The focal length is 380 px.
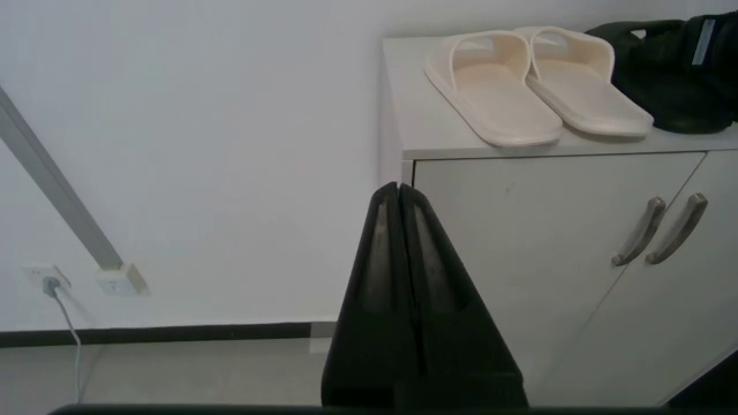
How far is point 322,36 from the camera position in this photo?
532 mm

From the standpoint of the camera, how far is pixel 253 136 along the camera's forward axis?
2.049 ft

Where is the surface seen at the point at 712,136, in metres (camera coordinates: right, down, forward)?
(0.305, -0.066, 0.327)

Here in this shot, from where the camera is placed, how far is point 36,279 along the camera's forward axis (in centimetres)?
83.2

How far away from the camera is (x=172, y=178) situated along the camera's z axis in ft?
2.20

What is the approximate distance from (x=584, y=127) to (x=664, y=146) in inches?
3.13

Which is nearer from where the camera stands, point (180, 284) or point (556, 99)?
point (556, 99)

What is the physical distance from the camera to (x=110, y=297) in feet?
2.90

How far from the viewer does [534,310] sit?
0.48 m

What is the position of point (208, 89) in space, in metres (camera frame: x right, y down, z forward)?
(-0.239, -0.186, 0.571)

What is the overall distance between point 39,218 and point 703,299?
3.595ft

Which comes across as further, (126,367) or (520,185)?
(126,367)

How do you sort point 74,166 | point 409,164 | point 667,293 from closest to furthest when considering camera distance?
point 409,164, point 667,293, point 74,166

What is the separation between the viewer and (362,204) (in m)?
0.71

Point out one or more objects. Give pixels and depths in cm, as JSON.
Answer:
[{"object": "closed cabinet doors", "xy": [542, 241], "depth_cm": 38.9}]

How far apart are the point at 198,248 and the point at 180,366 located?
0.38 metres

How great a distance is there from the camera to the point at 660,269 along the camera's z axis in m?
0.43

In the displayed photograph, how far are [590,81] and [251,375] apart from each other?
0.94m
